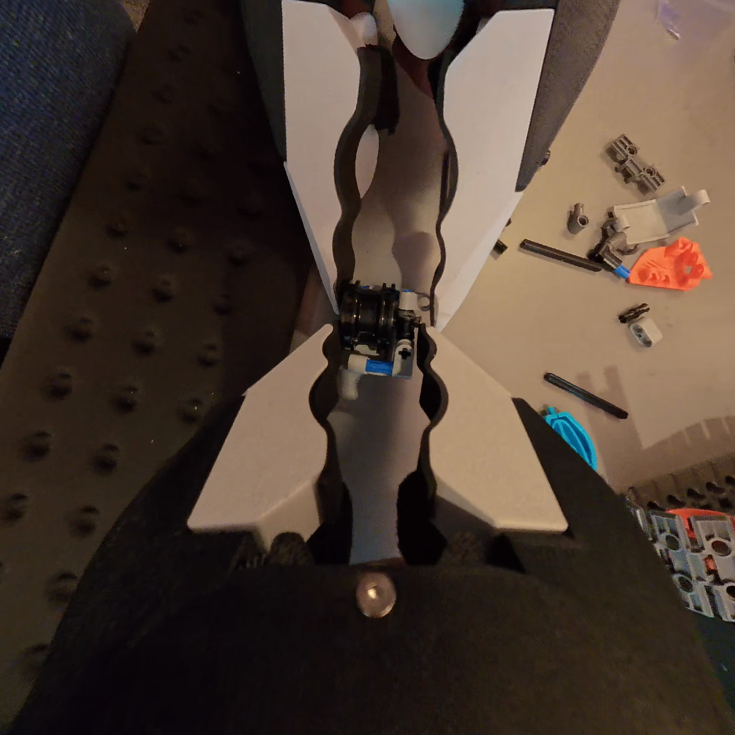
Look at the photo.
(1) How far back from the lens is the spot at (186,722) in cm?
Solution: Roughly 4.0 cm
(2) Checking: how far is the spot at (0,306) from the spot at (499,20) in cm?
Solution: Roughly 18.6 cm
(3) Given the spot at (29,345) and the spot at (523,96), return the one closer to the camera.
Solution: The spot at (523,96)
